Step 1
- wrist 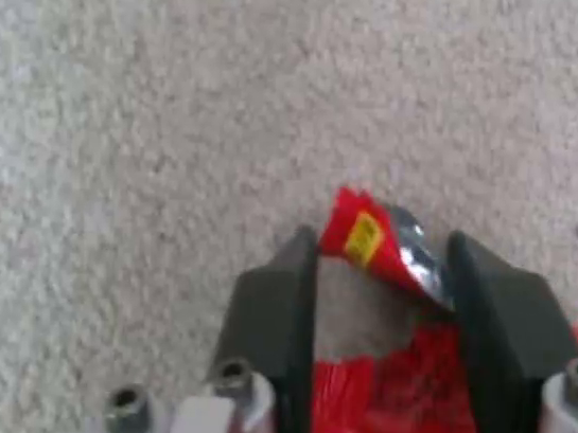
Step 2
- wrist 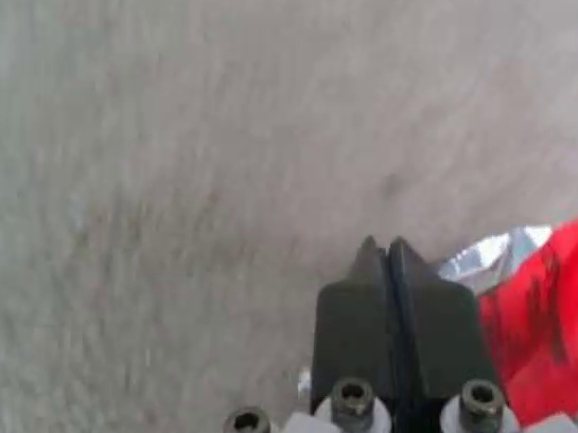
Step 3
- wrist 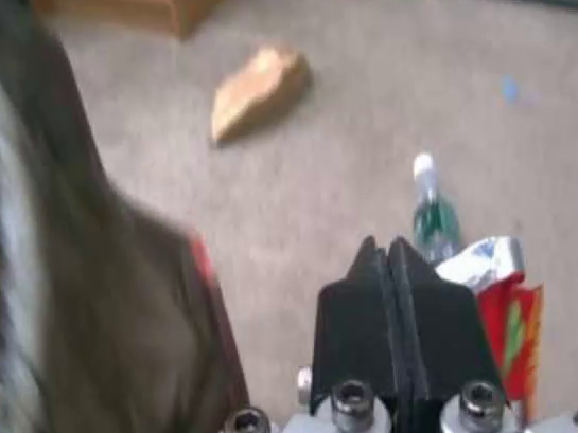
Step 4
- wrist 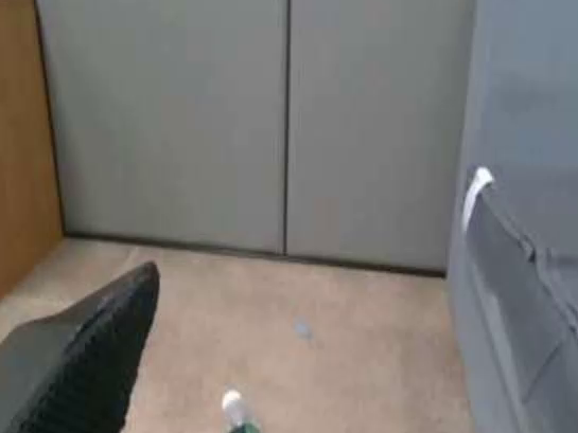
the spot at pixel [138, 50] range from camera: 124 centimetres
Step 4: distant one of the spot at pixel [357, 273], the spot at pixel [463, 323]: the spot at pixel [357, 273]
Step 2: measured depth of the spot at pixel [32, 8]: 14 centimetres
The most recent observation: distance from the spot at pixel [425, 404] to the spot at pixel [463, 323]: 13 centimetres
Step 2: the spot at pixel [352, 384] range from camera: 9 centimetres
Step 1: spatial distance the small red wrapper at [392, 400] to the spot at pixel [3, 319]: 9 centimetres
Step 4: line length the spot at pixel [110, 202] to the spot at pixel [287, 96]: 51 centimetres
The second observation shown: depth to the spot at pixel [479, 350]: 10 centimetres
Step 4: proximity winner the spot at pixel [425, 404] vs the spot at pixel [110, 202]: the spot at pixel [425, 404]
